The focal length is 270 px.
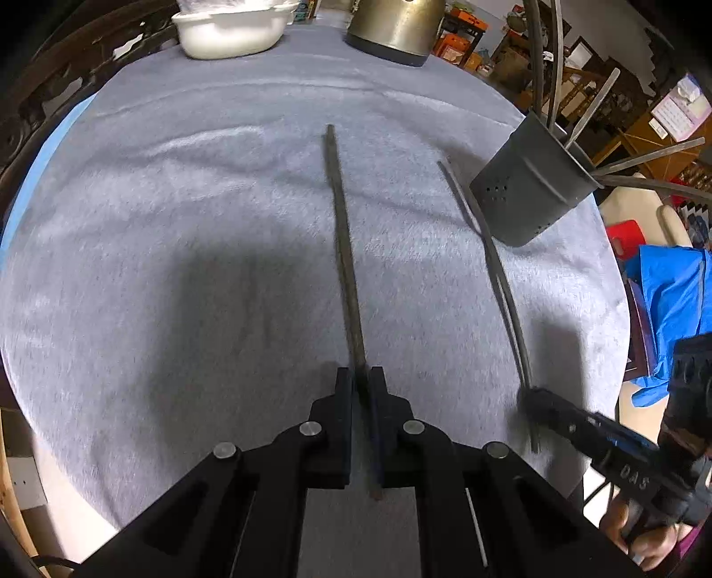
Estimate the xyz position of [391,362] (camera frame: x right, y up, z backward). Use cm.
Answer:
(1.9, -2.9, -13.7)

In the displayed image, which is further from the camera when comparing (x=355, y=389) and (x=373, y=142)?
(x=373, y=142)

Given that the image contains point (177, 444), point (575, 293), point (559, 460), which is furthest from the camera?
point (575, 293)

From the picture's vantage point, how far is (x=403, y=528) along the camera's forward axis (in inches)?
4.18

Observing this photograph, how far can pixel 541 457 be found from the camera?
0.139 meters

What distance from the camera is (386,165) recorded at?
19.0cm

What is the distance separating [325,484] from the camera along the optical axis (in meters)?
0.064

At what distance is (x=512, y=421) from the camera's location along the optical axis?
144 mm

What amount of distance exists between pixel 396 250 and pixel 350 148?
0.097 metres

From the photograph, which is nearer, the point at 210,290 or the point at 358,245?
the point at 210,290

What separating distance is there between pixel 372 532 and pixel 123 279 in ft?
0.621

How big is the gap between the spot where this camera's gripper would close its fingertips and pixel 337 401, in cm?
3.7

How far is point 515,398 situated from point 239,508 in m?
0.168

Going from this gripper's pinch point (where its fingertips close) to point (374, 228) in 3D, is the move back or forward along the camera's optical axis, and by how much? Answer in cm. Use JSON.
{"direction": "forward", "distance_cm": 3.2}

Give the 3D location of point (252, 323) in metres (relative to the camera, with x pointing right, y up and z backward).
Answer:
(-0.049, -0.009, -0.125)

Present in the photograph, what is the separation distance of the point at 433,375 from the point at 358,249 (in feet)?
0.270

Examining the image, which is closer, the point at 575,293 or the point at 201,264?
the point at 201,264

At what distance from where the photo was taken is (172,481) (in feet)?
0.285

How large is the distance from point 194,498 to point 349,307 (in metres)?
0.112

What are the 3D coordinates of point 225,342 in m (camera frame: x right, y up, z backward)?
(-0.061, -0.018, -0.118)

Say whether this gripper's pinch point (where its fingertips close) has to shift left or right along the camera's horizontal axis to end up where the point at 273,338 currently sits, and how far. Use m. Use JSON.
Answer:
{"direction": "left", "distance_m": 0.038}

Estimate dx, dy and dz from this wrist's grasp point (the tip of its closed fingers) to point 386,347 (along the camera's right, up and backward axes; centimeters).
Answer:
(1.7, 1.3, -0.9)

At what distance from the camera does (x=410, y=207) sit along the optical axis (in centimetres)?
17.8

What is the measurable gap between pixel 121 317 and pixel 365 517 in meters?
0.162

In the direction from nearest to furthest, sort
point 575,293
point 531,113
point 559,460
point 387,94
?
1. point 531,113
2. point 559,460
3. point 575,293
4. point 387,94

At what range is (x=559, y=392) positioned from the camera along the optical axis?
0.538ft

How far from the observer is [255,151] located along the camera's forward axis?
0.163 m
